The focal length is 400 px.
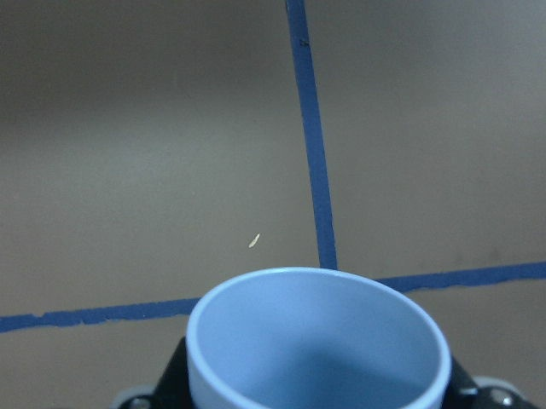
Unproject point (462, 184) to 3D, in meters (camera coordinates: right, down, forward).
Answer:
(0.104, -0.012, 0.218)

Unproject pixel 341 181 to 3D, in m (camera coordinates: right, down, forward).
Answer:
(0.038, -0.013, 0.222)

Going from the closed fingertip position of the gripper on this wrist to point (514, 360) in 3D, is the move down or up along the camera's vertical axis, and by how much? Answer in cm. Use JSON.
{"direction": "down", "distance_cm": 3.0}

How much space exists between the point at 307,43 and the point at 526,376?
22.4 centimetres

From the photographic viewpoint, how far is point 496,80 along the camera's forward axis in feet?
0.702

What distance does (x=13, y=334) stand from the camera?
238mm

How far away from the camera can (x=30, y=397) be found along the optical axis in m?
0.240

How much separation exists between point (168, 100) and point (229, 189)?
0.061 metres

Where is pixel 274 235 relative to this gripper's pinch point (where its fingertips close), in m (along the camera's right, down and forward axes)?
(-0.012, -0.041, 0.066)

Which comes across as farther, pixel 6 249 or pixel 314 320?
pixel 6 249

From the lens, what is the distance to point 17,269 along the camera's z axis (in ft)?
0.772

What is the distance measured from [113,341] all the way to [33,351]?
0.050 meters

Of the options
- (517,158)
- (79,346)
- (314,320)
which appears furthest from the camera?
(79,346)

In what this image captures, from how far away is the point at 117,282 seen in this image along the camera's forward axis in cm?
23.3

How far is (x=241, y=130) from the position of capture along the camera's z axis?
22.3 cm

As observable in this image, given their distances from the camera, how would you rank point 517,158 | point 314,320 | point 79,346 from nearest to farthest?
point 314,320, point 517,158, point 79,346

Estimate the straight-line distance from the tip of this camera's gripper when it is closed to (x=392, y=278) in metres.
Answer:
0.085

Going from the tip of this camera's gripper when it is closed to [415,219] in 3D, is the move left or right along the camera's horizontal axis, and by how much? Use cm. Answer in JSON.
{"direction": "right", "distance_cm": 6.6}

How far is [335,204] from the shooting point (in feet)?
0.731

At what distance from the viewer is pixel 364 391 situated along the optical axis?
0.122 m

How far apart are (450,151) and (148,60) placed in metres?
0.176

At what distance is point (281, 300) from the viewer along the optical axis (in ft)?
0.506

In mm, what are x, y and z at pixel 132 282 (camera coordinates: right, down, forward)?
(-83, 45, 232)

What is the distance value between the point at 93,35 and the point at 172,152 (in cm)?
8.0

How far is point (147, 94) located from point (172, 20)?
43 millimetres

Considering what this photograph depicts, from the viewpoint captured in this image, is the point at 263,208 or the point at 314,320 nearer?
the point at 314,320
